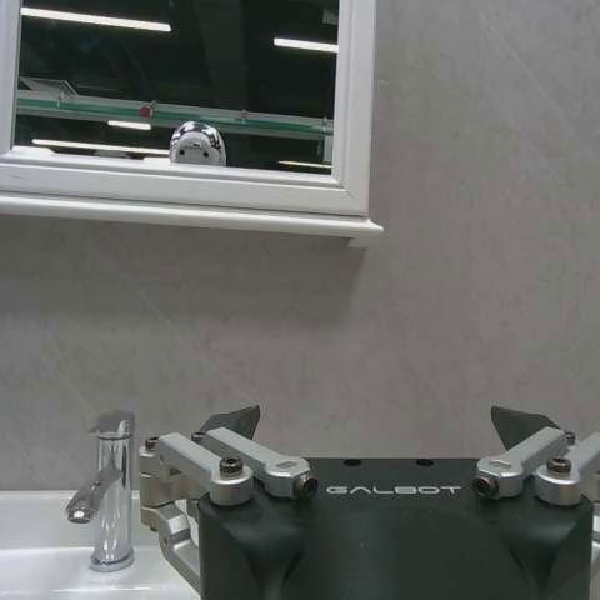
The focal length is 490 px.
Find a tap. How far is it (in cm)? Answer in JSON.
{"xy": [115, 434], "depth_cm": 57.9}
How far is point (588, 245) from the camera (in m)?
0.754
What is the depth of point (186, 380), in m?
0.678
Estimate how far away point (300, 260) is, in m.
0.699
